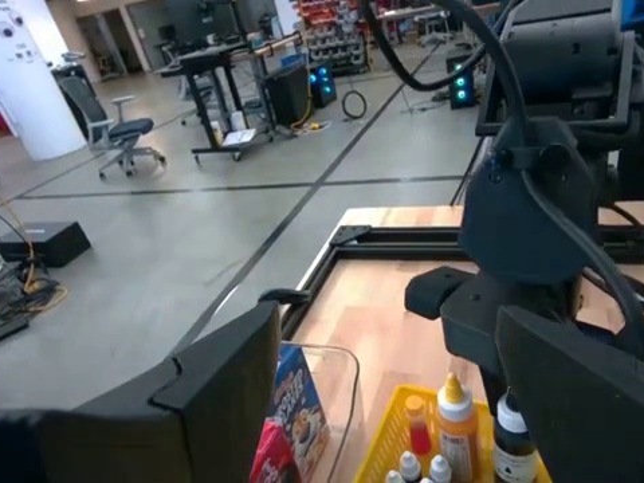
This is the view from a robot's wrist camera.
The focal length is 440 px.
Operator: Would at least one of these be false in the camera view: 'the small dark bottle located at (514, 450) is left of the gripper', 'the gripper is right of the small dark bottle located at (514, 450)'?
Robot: Yes.
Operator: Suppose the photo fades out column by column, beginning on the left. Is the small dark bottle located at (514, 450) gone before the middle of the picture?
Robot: No.
